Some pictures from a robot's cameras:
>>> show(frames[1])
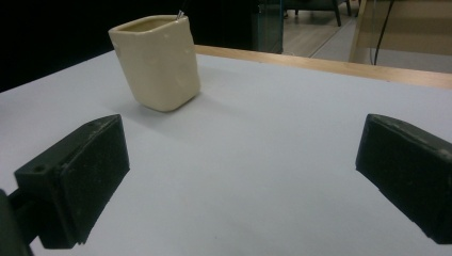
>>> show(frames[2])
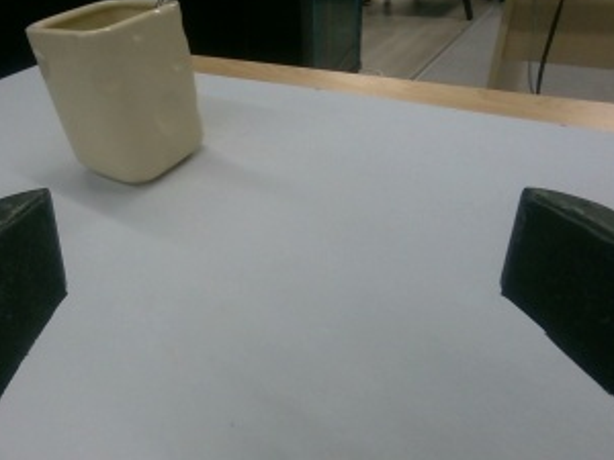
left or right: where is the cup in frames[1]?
left

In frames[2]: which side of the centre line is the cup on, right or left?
left

